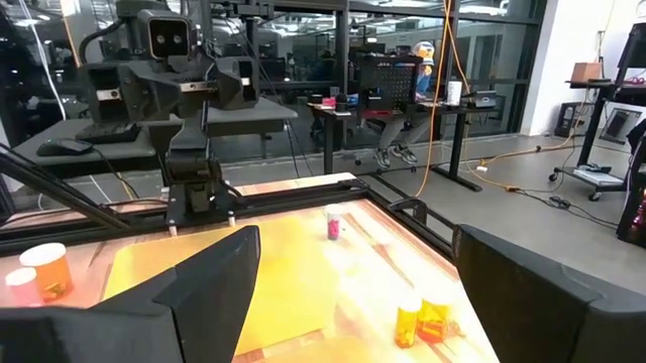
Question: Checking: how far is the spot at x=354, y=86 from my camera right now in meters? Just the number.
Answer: 2.95

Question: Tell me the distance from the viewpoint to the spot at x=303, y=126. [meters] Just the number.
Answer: 3.58

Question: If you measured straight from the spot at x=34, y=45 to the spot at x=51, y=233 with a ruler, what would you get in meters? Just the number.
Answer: 3.31

